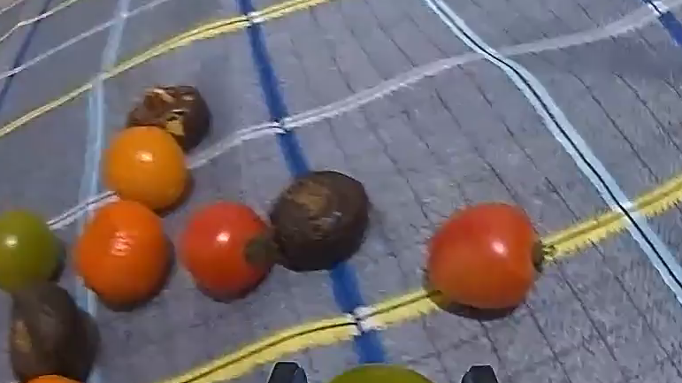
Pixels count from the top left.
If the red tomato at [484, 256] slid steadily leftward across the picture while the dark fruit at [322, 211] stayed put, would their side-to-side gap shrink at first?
Yes
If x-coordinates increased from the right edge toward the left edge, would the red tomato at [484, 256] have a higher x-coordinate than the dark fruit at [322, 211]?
No
